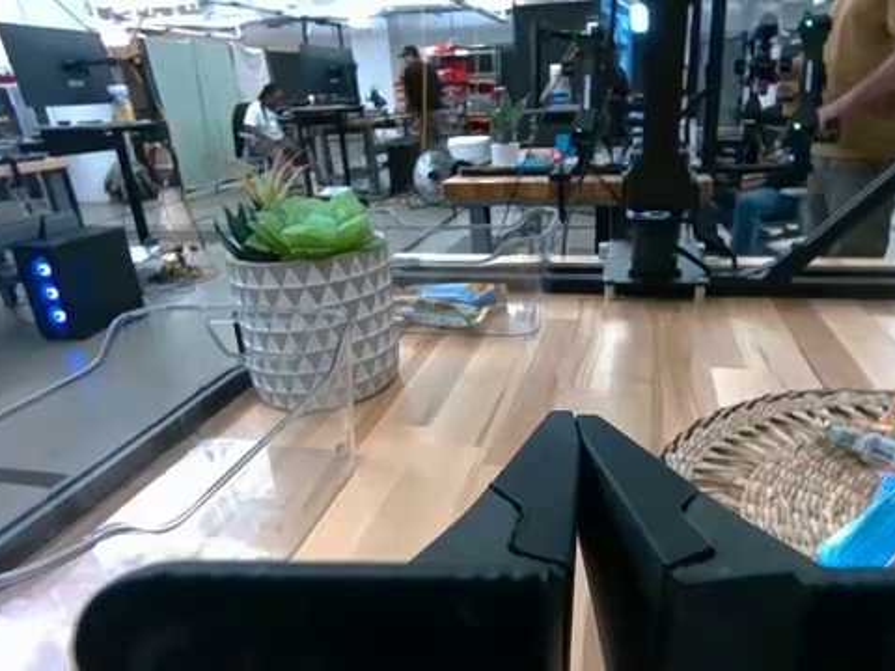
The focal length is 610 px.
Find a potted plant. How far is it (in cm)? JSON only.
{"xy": [310, 260], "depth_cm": 46.1}
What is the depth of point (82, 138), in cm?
373.9
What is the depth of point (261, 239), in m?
0.460
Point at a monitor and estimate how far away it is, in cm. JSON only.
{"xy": [62, 64], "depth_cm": 365.8}
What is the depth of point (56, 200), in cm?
354.4
